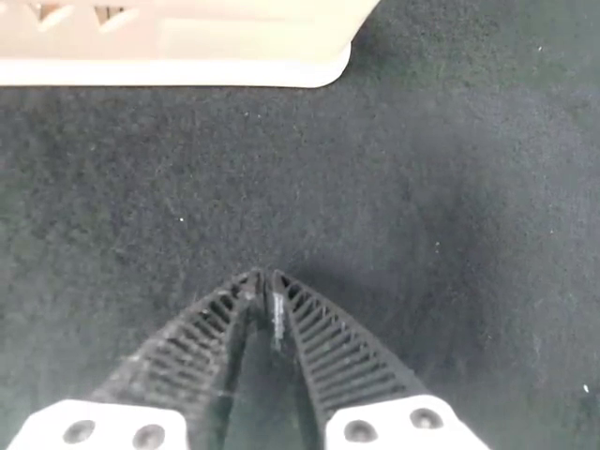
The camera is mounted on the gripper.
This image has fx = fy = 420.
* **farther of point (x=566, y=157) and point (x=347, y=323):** Point (x=566, y=157).
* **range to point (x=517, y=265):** 0.16m.
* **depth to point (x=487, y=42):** 0.17m.
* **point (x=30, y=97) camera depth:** 0.13m.
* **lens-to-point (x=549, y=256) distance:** 0.17m.
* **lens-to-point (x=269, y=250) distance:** 0.15m.
